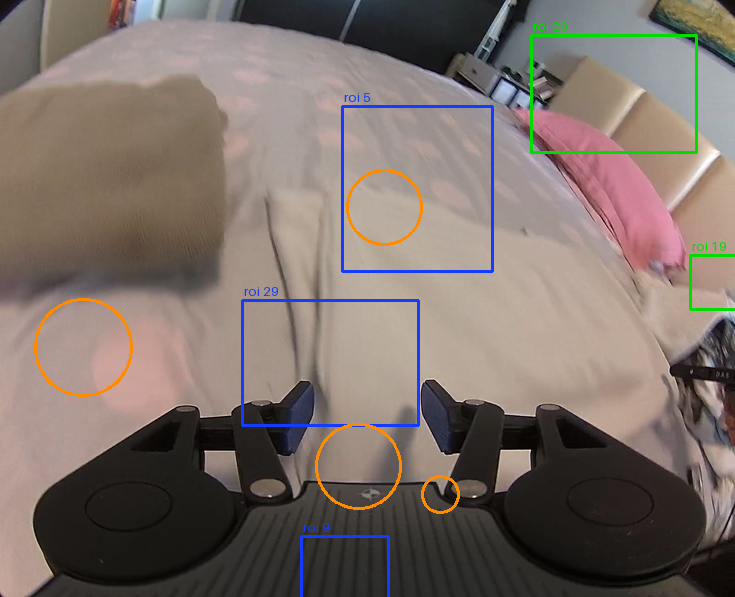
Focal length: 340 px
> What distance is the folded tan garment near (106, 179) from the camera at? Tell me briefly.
It's 17.9 centimeters away.
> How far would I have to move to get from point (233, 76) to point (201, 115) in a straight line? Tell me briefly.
Best guess: 37.1 centimeters.
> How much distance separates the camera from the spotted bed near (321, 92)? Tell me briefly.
Somewhere near 57.0 centimeters.
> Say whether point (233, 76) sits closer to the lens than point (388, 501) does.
No.
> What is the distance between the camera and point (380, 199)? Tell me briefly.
Approximately 38.9 centimeters.
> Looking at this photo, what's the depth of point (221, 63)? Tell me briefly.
Somewhere near 54.1 centimeters.
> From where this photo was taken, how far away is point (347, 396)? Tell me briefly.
The depth is 23.4 centimeters.
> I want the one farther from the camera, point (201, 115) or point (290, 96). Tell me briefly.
The more distant is point (290, 96).
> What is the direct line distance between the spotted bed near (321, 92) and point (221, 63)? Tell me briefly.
About 24.2 centimeters, straight-line.
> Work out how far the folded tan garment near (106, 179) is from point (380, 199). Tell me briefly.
About 29.3 centimeters, straight-line.
